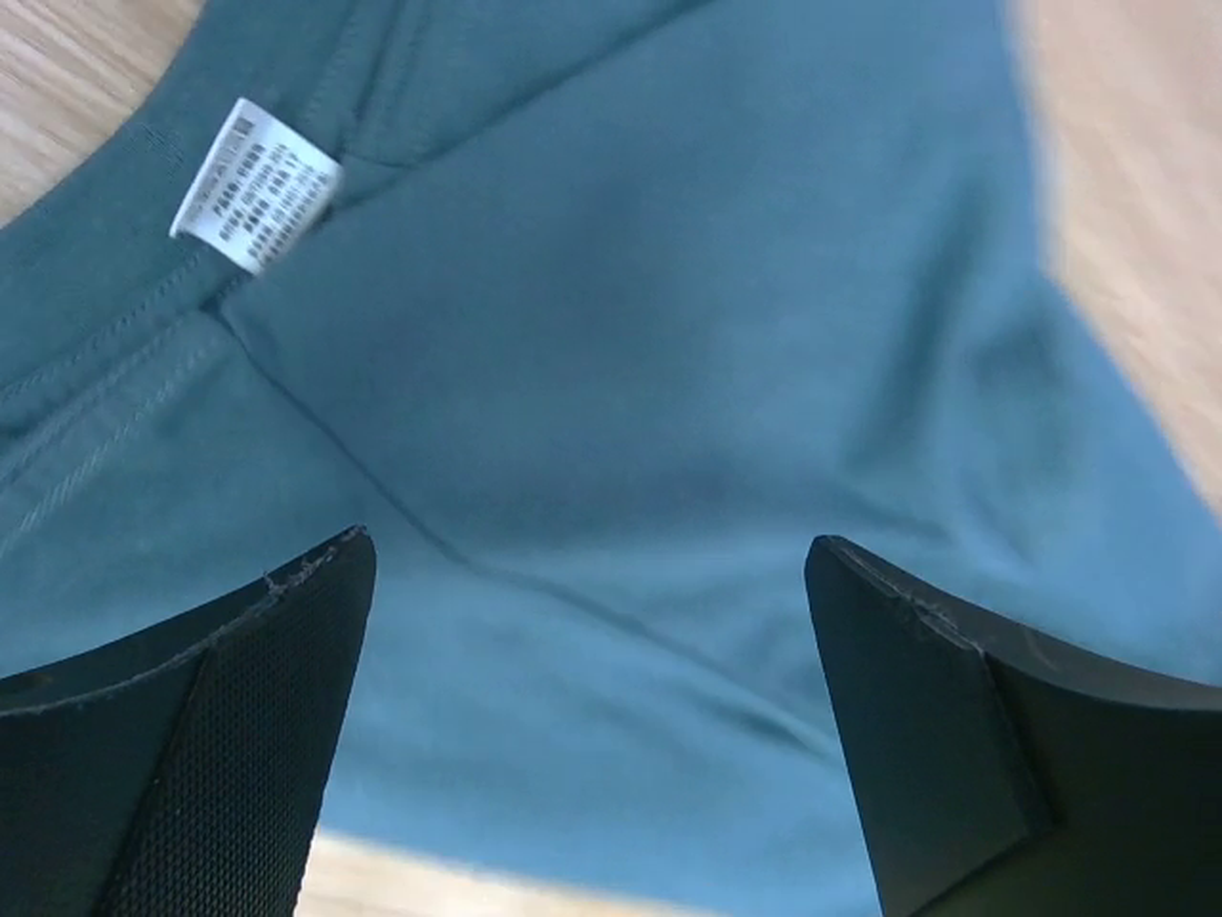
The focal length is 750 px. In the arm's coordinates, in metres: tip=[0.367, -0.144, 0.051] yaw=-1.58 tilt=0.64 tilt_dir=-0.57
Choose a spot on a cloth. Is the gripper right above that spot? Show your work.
Cloth: pixel (669, 295)
Going straight down, the gripper lands at: (543, 493)
Error right in the picture ~ 0.032 m
Error up in the picture ~ 0.045 m
Picture right, in the arm's axes = (cos(yaw), sin(yaw)) = (cos(-1.58), sin(-1.58)) = (-0.009, -1.000)
Picture up, in the arm's axes = (-sin(yaw), cos(yaw)) = (1.000, -0.009)
Move = error right * picture right + error up * picture up = 0.032 * (-0.009, -1.000) + 0.045 * (1.000, -0.009) = (0.045, -0.032) m
Target = tip + move = (0.367, -0.144) + (0.045, -0.032) = (0.412, -0.176) m
Length of the move = sqrt(0.045**2 + (-0.032)**2) = 0.055 m
Lined up (within 0.02 m)? 0.055 >= 0.02, so no
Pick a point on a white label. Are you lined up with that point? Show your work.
White label: pixel (264, 182)
Going straight down, the gripper lands at: (543, 493)
Error right in the picture ~ -0.052 m
Error up in the picture ~ 0.070 m
Picture right, in the arm's axes = (cos(yaw), sin(yaw)) = (cos(-1.58), sin(-1.58)) = (-0.009, -1.000)
Picture up, in the arm's axes = (-sin(yaw), cos(yaw)) = (1.000, -0.009)
Move = error right * picture right + error up * picture up = -0.052 * (-0.009, -1.000) + 0.070 * (1.000, -0.009) = (0.070, 0.051) m
Target = tip + move = (0.367, -0.144) + (0.070, 0.051) = (0.437, -0.093) m
Length of the move = sqrt(0.070**2 + 0.051**2) = 0.087 m
Lined up (within 0.02 m)? 0.087 >= 0.02, so no
